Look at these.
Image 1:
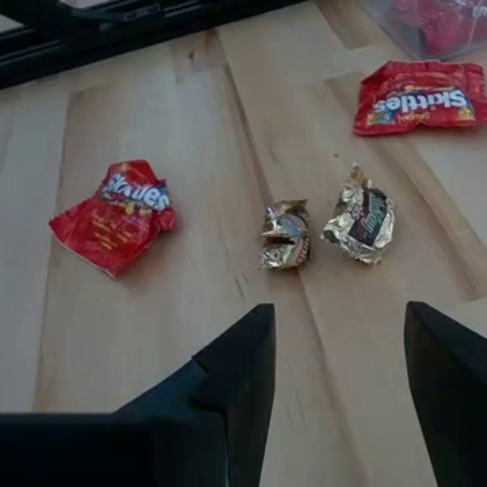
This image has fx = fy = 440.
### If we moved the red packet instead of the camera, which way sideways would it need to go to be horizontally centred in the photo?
right

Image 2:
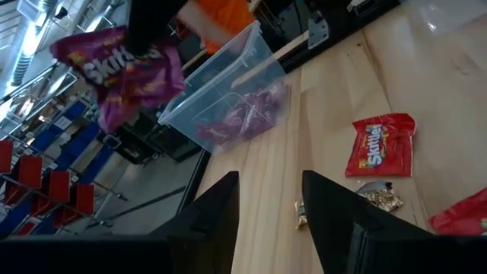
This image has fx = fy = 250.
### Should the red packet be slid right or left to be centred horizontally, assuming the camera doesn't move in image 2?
left

